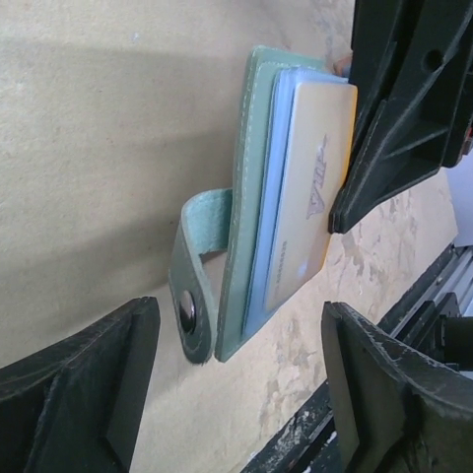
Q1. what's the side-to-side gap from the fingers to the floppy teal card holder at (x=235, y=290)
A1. Left: 0.1 centimetres

